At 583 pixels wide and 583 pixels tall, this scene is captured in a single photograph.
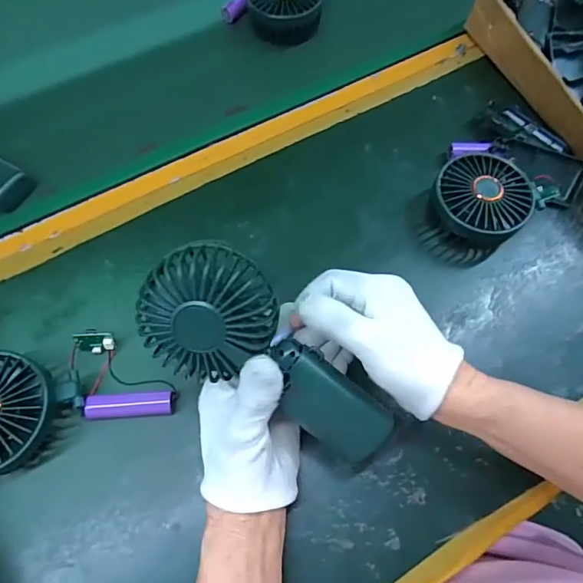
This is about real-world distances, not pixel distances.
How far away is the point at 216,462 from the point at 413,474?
0.530 feet

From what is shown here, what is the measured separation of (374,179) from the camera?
46.6cm

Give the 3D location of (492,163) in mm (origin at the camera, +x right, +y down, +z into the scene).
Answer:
(188, -120, 426)

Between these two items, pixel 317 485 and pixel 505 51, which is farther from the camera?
pixel 505 51

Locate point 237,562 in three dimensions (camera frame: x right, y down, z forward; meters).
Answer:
(-0.033, 0.168, 0.281)

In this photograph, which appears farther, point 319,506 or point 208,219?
point 208,219

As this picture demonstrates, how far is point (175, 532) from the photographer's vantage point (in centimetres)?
33.6

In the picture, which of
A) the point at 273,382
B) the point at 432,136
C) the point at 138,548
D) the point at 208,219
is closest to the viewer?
the point at 273,382

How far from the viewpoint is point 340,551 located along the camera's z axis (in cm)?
33.2

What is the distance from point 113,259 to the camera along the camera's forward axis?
418mm

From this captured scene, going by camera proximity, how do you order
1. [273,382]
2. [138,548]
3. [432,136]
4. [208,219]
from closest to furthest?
[273,382]
[138,548]
[208,219]
[432,136]

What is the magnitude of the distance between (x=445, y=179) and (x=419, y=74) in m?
0.179

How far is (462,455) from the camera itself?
14.23 inches

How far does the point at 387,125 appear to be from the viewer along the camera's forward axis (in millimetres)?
491

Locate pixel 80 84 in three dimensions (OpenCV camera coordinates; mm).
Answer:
(-258, -253, 558)

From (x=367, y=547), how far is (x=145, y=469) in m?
0.175

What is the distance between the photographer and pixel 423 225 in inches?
17.44

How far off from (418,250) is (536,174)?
0.464 ft

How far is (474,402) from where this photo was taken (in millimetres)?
281

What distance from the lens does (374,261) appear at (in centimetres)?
43.1

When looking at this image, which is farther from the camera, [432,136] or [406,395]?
[432,136]

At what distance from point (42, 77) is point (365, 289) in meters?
0.651

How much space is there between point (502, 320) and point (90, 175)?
1.612 feet
